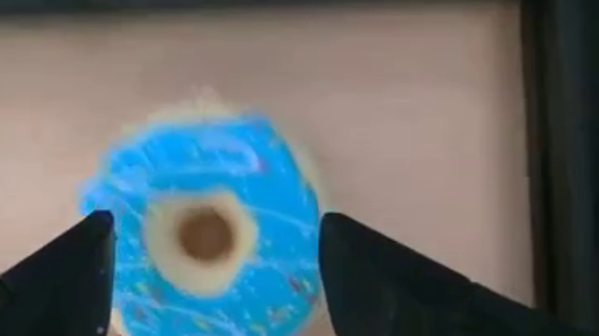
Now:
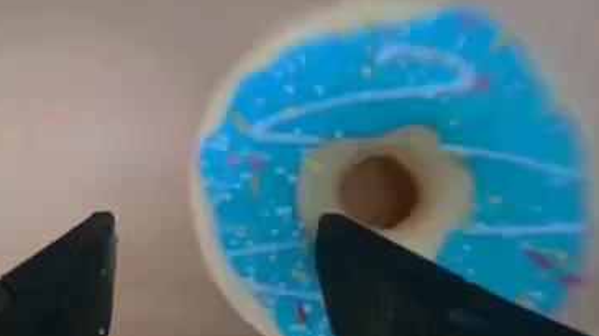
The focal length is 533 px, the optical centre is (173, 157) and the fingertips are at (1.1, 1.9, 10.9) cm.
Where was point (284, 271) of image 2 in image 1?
[132, 284]
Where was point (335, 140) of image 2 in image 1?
[171, 194]
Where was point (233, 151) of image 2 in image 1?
[105, 198]
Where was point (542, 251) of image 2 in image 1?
[295, 279]
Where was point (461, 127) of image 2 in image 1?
[249, 192]
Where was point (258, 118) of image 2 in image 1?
[123, 177]
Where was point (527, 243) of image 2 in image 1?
[287, 272]
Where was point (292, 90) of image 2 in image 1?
[147, 160]
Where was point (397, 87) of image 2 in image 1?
[214, 165]
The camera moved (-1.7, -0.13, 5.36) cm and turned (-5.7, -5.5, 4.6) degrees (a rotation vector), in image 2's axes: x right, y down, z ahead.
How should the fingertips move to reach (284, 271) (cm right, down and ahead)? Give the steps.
In image 1: (132, 284)
Lens distortion: small
Without the rotation = (132, 284) rotated by (5.7, 5.5, -4.6) degrees = (192, 230)
Parallax in x = 192 - 284 = -92 px
Pixels from centre = 192 - 173 = 19 px
Depth = (focal length * move right - pixels from centre * move ahead) / parallax = (533 * (-1.7) - 19 * 5.36) / (-92) = (-906.1 - 101.84) / (-92) = -1007.94 / (-92) = 11.0 cm
Right of the camera = (x - centre x) * depth / focal length = (284 - 173) * 11.0 / 533 = 2.3 cm
Down from the camera = (y - centre y) * depth / focal length = (271 - 157) * 11.0 / 533 = 2.4 cm
Offset = (right, down, depth) - fingertips = (2.3, 2.4, 11.0) - (1.1, 1.9, 10.9) = (1.2, 0.5, 0.1) cm
Is that point where the fingertips would close? yes
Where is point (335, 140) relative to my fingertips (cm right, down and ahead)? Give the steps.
In image 1: (171, 194)
Lens distortion: small
Without the rotation = (171, 194) rotated by (5.7, 5.5, -4.6) degrees = (223, 139)
Parallax in x = 223 - 335 = -112 px
Pixels from centre = 223 - 173 = 50 px
Depth = (focal length * move right - pixels from centre * move ahead) / parallax = (533 * (-1.7) - 50 * 5.36) / (-112) = (-906.1 - 268) / (-112) = -1174.1 / (-112) = 10.5 cm
Right of the camera = (x - centre x) * depth / focal length = (335 - 173) * 10.5 / 533 = 3.2 cm
Down from the camera = (y - centre y) * depth / focal length = (140 - 157) * 10.5 / 533 = -0.3 cm
Offset = (right, down, depth) - fingertips = (3.2, -0.3, 10.5) - (1.1, 1.9, 10.9) = (2.1, -2.2, -0.4) cm
Is that point where the fingertips would close? no
